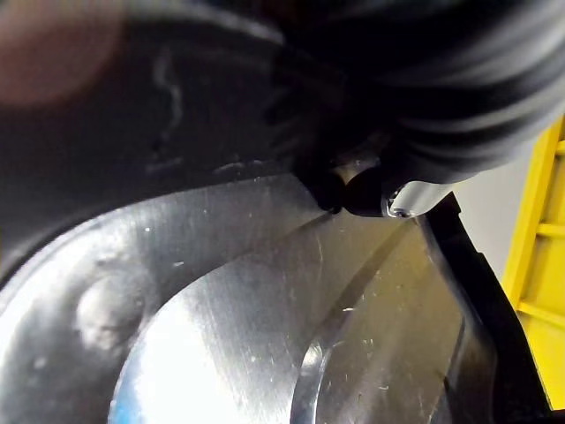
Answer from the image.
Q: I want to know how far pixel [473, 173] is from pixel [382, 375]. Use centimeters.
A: 12.6
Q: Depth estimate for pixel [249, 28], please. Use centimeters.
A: 7.7
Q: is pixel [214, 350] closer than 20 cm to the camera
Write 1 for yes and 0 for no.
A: 1
